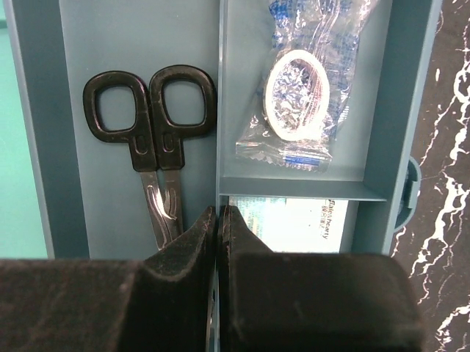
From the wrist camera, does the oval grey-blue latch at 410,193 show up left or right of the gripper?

For the oval grey-blue latch at 410,193, it's right.

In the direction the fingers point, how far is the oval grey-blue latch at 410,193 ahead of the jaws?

About 1.5 centimeters, forward only.

